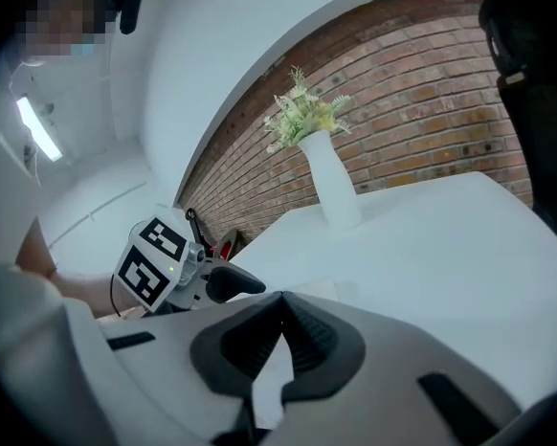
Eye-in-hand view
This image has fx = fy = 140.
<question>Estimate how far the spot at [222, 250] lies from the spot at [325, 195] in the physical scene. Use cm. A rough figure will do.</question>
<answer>161 centimeters</answer>
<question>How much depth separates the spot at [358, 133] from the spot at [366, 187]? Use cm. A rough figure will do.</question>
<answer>9 centimeters</answer>
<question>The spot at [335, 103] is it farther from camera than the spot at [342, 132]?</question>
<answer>no</answer>
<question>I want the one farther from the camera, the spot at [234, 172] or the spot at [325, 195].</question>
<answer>the spot at [234, 172]</answer>
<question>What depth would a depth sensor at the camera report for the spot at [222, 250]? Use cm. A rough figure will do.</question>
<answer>168 centimeters</answer>
